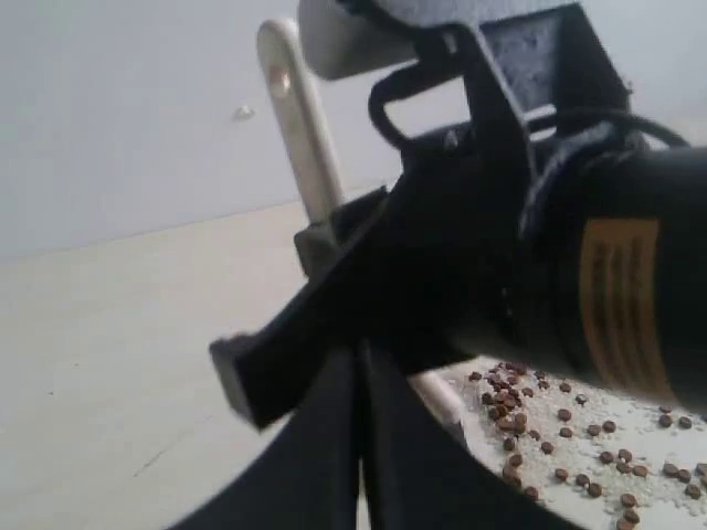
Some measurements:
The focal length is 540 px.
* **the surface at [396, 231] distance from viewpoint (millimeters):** 151
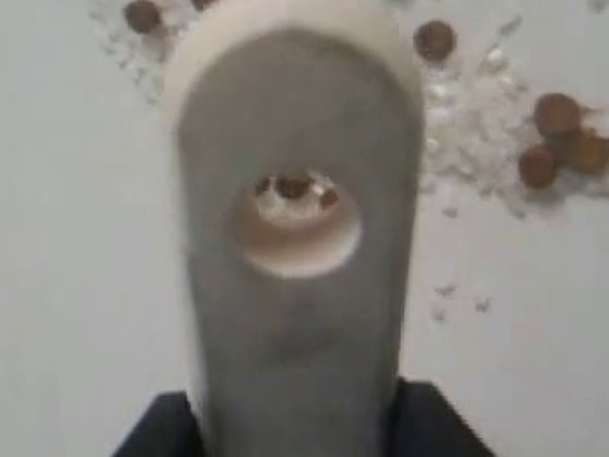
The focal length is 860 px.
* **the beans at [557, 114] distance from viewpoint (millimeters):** 155
